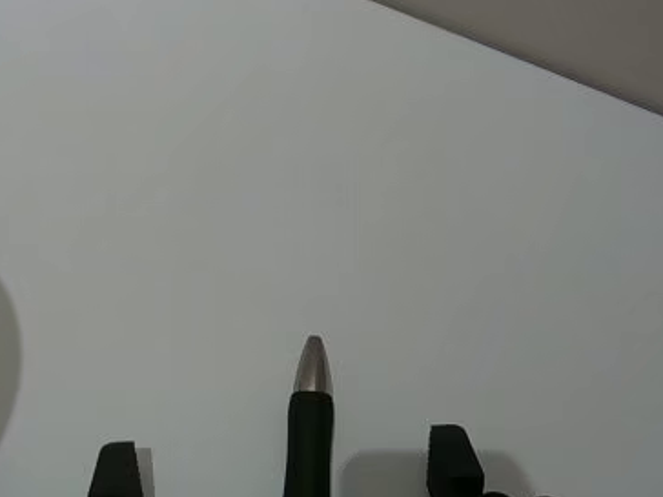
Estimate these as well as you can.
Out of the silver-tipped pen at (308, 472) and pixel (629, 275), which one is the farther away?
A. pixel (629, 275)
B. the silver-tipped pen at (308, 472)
A
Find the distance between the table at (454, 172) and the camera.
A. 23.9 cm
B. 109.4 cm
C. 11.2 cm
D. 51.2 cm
A
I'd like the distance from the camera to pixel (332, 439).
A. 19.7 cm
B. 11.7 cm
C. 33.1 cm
A
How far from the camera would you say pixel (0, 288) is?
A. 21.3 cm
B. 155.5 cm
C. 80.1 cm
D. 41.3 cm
A
